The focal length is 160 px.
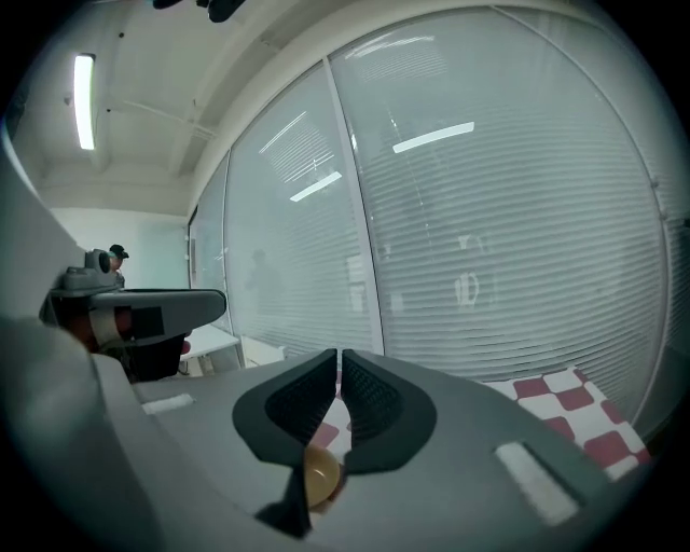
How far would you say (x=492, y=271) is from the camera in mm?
300

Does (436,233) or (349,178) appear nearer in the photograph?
(436,233)

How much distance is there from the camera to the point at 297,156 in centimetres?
60.0

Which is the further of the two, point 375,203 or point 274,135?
point 274,135

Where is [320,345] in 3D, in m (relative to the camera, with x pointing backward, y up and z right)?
(-0.574, -0.271, -0.092)

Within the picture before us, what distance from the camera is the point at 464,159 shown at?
30.8 cm

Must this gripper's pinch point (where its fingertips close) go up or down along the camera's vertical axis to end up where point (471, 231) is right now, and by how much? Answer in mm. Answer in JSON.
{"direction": "up", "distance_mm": 152}

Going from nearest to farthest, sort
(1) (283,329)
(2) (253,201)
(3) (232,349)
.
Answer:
(1) (283,329), (2) (253,201), (3) (232,349)

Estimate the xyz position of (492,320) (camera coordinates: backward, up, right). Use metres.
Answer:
(-0.300, -0.113, 0.347)

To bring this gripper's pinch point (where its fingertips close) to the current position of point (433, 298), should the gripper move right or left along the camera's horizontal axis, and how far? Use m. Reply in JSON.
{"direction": "right", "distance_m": 0.229}

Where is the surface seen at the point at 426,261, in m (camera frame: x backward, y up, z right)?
(-0.384, 0.029, 0.204)

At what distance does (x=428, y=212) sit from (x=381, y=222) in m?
0.13

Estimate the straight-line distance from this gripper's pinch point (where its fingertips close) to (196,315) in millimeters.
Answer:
108

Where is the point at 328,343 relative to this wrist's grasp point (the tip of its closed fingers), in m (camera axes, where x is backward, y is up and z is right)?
(-0.449, -0.199, -0.054)

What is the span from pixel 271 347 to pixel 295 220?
0.49 metres

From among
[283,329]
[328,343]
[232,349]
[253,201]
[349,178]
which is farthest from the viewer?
[232,349]

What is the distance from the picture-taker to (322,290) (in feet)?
1.82

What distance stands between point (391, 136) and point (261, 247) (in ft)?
2.33

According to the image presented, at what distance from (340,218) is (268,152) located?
0.65 meters

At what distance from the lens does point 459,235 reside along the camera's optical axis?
0.34 metres

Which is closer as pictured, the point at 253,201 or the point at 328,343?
the point at 328,343

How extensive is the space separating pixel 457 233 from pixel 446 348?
291 mm

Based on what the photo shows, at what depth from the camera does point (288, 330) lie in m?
0.67

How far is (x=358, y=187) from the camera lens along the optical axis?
45.0 centimetres

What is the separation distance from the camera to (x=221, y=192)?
1063mm

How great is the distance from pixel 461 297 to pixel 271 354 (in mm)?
631

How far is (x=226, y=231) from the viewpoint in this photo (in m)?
0.98
